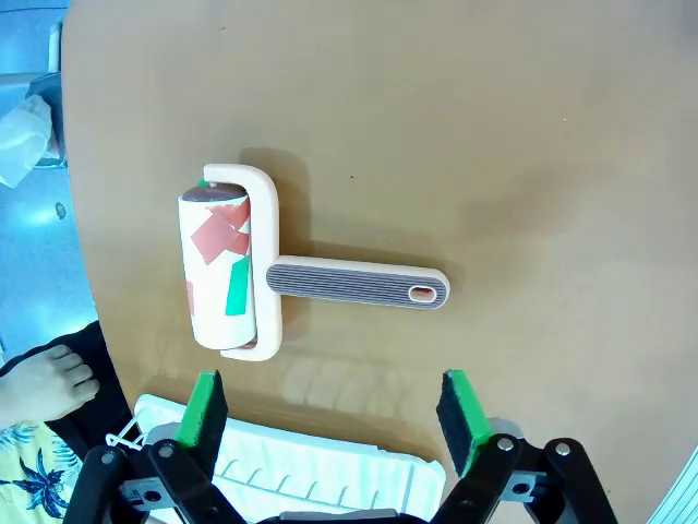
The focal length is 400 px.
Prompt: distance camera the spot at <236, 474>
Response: roughly 363 mm

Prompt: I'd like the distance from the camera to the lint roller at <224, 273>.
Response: roughly 227 mm

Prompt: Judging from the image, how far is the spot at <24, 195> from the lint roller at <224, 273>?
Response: roughly 1888 mm

